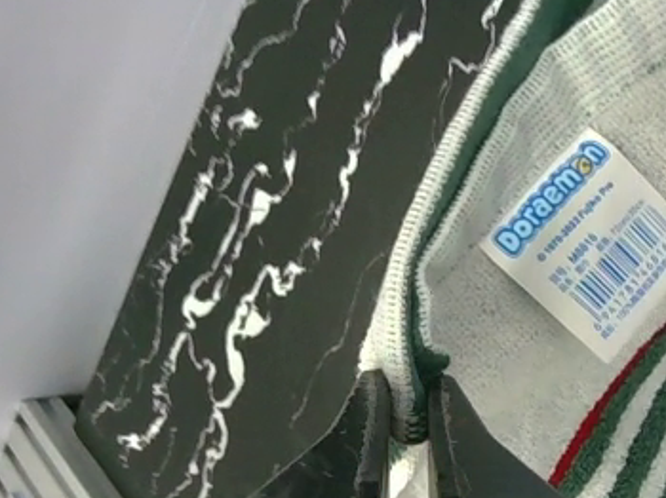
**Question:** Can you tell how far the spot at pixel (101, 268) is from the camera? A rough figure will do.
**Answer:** approximately 51 cm

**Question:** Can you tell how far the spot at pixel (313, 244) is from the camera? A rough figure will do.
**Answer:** approximately 38 cm

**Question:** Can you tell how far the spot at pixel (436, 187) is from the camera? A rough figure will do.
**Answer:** approximately 14 cm

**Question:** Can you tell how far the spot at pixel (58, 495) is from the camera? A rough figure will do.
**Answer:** approximately 52 cm

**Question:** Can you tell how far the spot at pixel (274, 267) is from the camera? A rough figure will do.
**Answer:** approximately 40 cm

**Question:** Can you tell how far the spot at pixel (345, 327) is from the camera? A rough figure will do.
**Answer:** approximately 36 cm

